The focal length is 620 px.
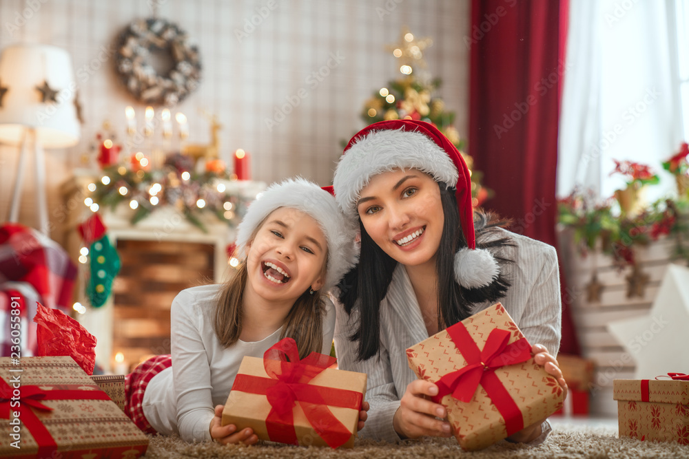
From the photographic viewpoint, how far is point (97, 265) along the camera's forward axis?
3141 millimetres

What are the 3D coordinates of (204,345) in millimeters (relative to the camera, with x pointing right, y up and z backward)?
(-338, -282, -1495)

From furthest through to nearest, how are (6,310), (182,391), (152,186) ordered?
(152,186)
(6,310)
(182,391)

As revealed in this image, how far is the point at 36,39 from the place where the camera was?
4277 millimetres

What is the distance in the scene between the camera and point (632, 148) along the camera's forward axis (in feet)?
11.9

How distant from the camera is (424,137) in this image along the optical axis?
154 cm

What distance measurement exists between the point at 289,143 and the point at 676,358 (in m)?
3.14

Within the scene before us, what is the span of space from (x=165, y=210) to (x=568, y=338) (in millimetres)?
2629

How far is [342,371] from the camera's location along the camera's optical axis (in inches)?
49.8

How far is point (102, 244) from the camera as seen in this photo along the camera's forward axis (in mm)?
3184

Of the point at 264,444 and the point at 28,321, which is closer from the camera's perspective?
the point at 264,444

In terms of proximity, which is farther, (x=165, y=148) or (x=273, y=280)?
(x=165, y=148)

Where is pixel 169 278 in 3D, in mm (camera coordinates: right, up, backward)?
(-1203, -337, -4246)

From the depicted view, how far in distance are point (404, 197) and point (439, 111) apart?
275cm

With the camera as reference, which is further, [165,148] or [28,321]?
[165,148]

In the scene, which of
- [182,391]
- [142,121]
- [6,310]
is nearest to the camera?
[182,391]

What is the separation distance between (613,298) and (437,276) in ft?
7.83

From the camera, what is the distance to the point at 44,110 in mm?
3613

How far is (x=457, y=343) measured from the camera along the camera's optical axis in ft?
4.02

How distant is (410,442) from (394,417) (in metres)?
0.07

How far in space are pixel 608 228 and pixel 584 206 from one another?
28 centimetres

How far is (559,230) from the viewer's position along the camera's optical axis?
4074mm

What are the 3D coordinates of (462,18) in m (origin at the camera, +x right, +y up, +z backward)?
(1.03, 1.85, -5.39)
